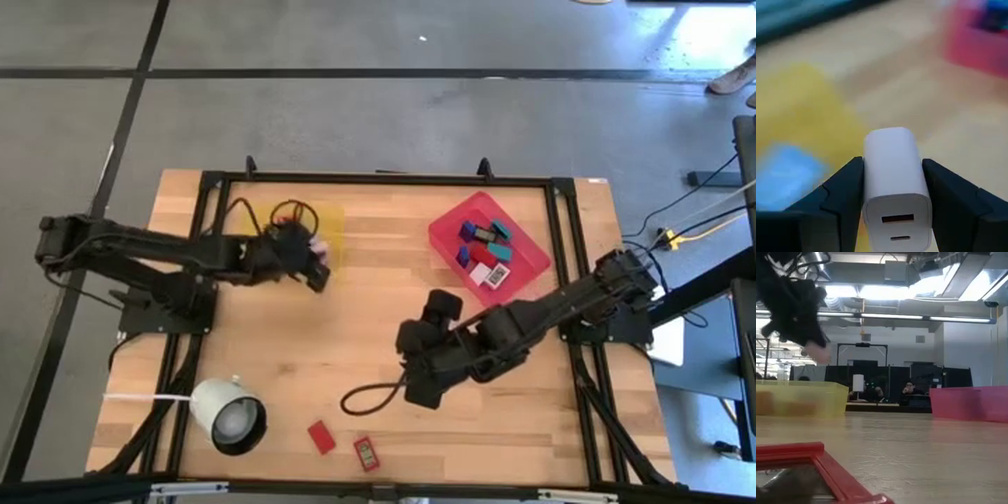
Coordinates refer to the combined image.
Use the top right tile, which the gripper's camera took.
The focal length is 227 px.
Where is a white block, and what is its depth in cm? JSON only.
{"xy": [889, 157], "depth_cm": 9.4}
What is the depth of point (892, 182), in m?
0.083
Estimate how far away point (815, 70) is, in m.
0.310
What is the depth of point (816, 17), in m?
0.358
